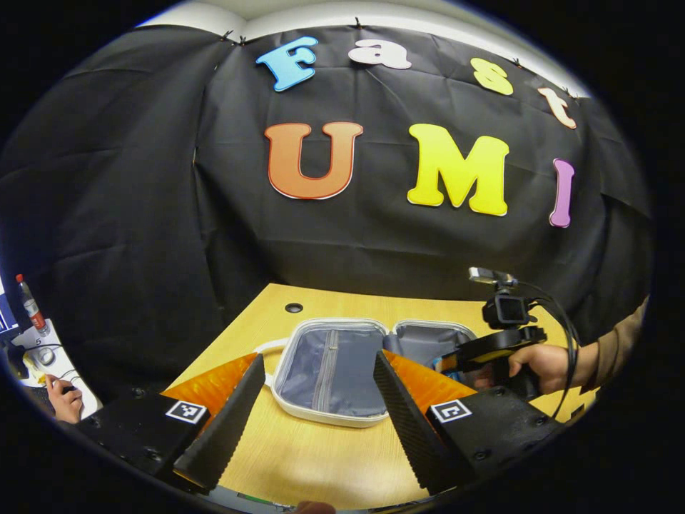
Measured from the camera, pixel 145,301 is 48.5 cm away.
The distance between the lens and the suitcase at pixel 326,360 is 36.4 cm.
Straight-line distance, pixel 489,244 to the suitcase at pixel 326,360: 61.2 cm.
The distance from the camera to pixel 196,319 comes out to 65.3 cm.
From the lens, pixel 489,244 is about 61.5 cm away.
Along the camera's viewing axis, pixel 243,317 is 53.1 cm out.
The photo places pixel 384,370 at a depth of 12.1 cm.
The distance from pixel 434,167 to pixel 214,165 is 69.2 cm.
